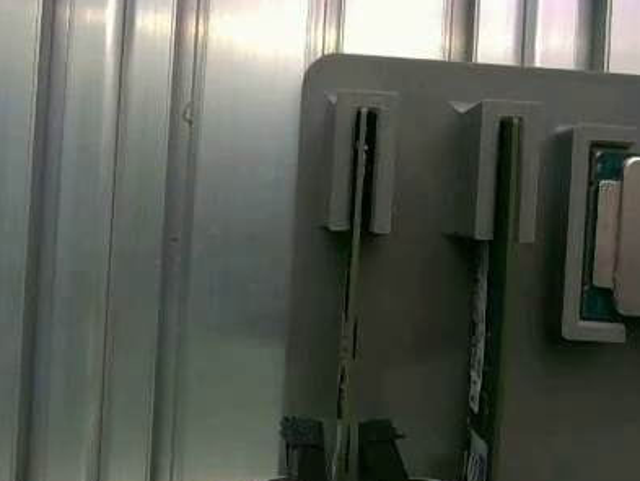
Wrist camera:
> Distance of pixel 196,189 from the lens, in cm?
~18.5 centimeters
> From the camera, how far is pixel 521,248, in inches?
~7.1 inches
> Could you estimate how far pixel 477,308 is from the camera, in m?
~0.178 meters
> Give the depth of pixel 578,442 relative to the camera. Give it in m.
~0.185 meters
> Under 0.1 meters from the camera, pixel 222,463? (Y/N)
N
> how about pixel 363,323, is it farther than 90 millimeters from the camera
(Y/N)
Y
